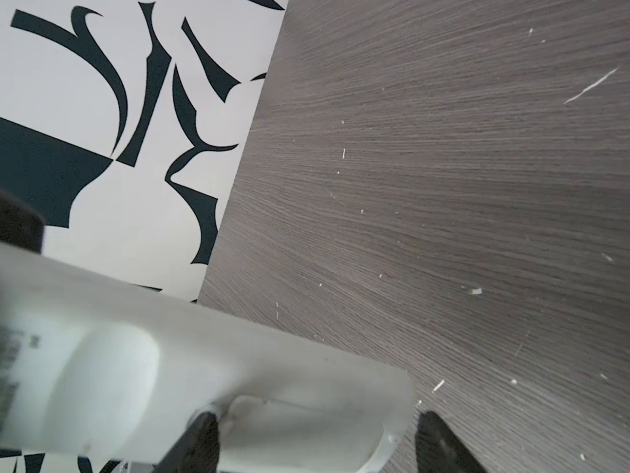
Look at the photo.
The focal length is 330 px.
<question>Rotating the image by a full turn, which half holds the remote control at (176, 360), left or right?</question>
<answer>left</answer>
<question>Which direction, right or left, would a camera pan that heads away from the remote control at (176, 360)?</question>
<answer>right</answer>
